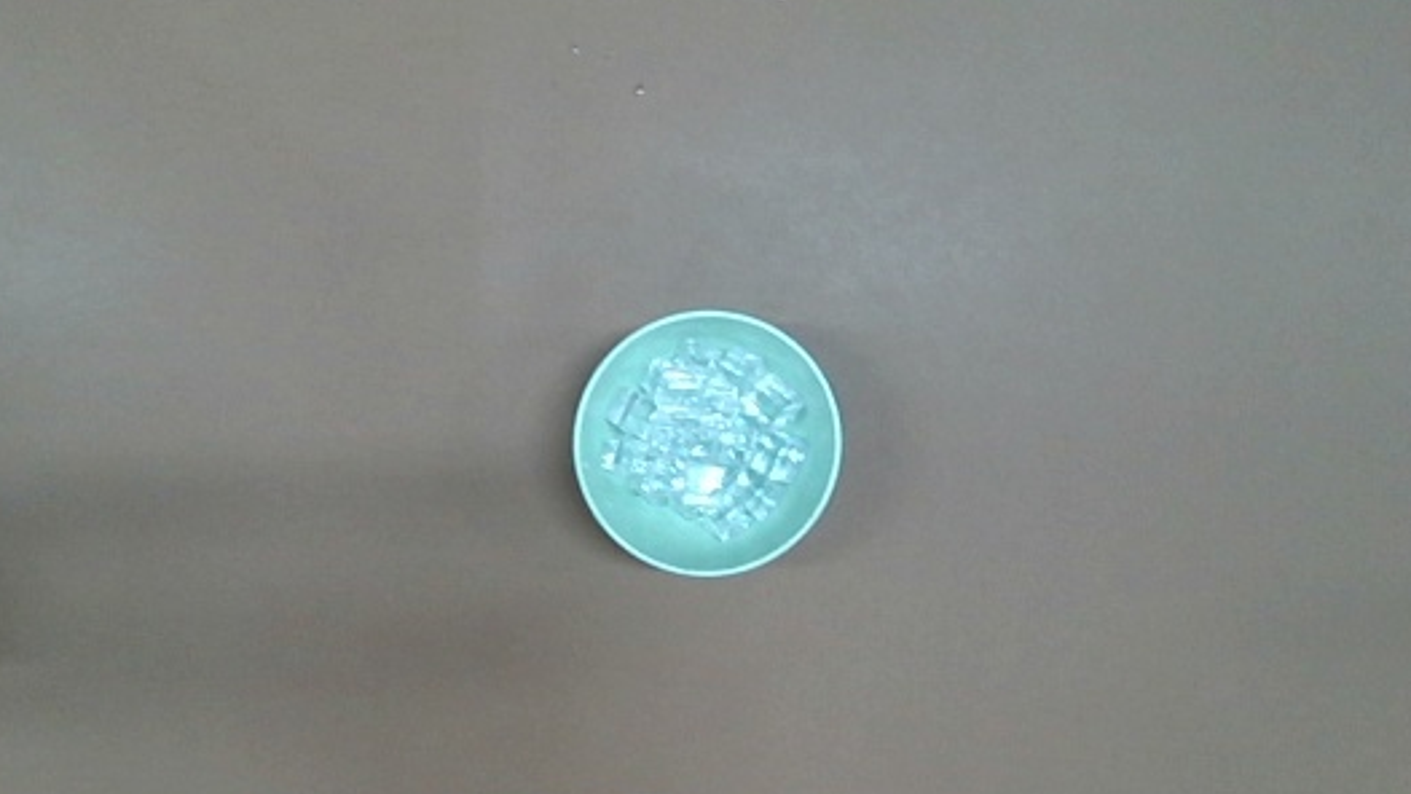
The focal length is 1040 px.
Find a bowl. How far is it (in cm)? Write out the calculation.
Location: (658, 535)
Endpoints: (575, 443), (840, 443)
Span in pixels = 840 - 575 = 265 px
Real span ~ 13.8 cm
Depth = focal length * real span / span in pixels = 1040 * 13.8 / 265 = 54.2 cm
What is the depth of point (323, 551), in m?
0.591
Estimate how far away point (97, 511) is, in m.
0.590
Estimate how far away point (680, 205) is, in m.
0.559
